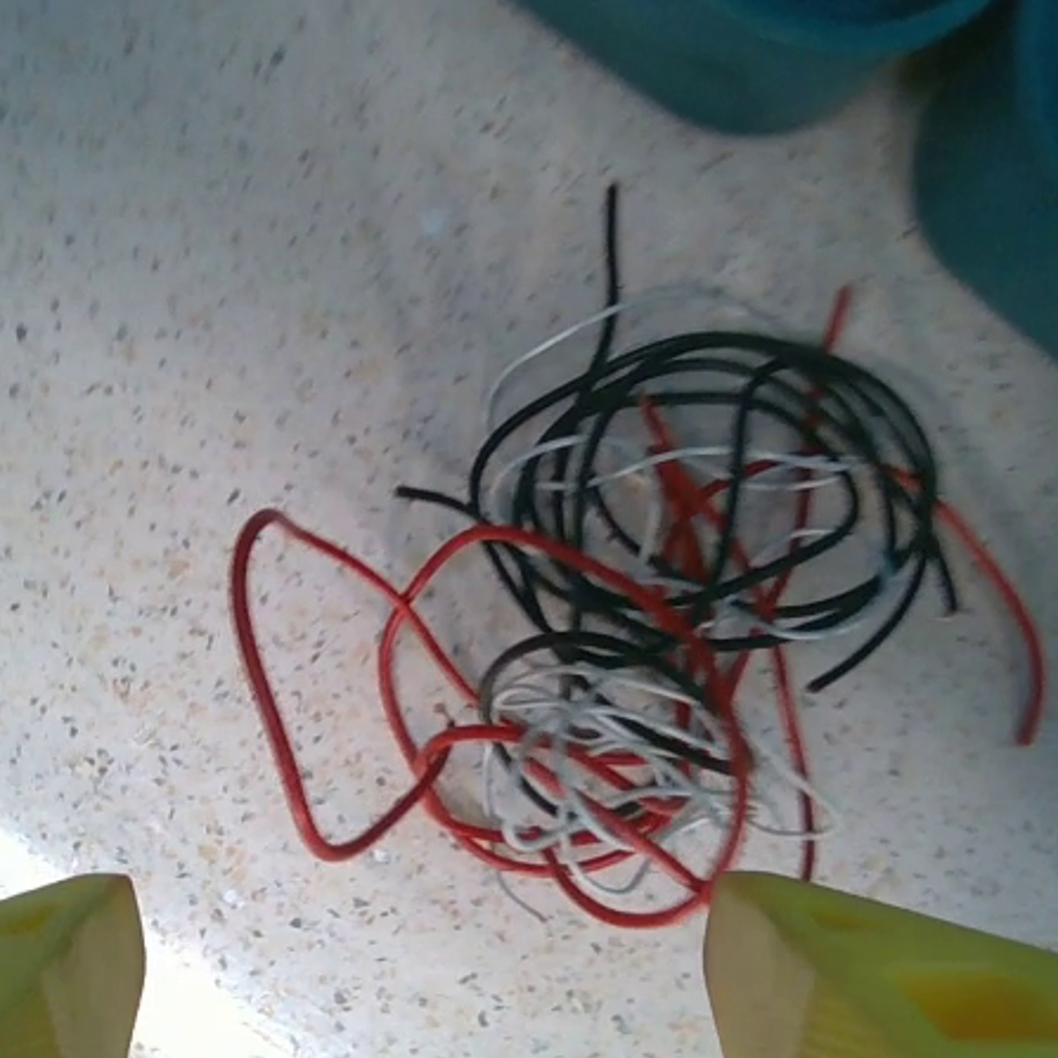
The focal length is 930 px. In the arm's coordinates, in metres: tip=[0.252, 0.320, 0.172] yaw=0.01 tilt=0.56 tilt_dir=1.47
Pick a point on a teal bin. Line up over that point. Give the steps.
Teal bin: at (734, 65)
Going straight down, the gripper lands at: (383, 761)
Offset right in the image ≈ 0.085 m
Offset up in the image ≈ 0.167 m
Image right, in the arm's axes = (cos(yaw), sin(yaw)) = (cos(0.01), sin(0.01)) = (1.000, 0.010)
Image up, in the arm's axes = (-sin(yaw), cos(yaw)) = (-0.010, 1.000)
Move = offset right × image right + offset up × image up = 0.085 × (1.000, 0.010) + 0.167 × (-0.010, 1.000) = (0.083, 0.168) m
Target = tip + move = (0.252, 0.320) + (0.083, 0.168) = (0.335, 0.488) m
Length of the move = √(0.083² + 0.168²) = 0.187 m
Lined up before the move (within 0.02 m)? 0.187 ≥ 0.02, so no
